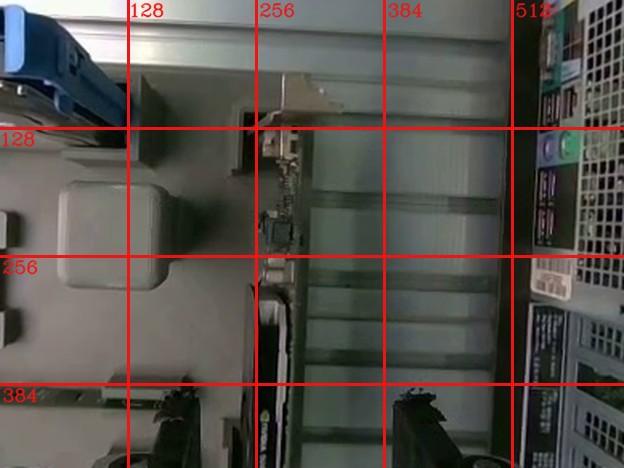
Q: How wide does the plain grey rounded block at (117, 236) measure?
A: 30 millimetres
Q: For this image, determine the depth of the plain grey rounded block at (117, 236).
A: 169 millimetres
